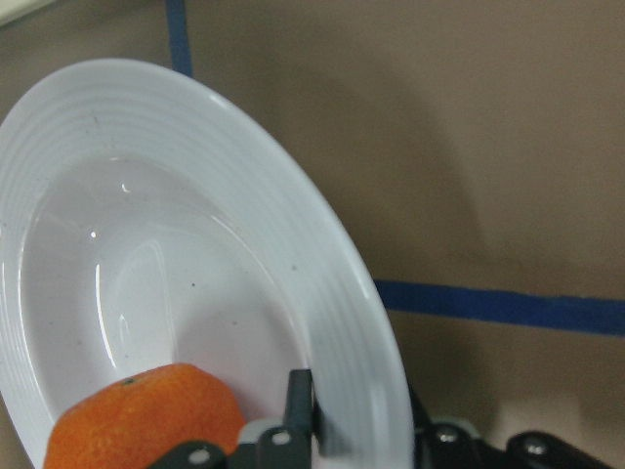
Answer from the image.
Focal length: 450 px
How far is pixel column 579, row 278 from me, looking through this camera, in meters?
roughly 0.117 m
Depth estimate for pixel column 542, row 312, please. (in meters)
roughly 0.123 m
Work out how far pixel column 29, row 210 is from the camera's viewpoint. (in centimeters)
roughly 18.0 cm
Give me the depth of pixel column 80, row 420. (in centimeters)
roughly 14.7 cm
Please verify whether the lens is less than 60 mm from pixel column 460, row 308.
no
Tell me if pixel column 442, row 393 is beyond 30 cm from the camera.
no
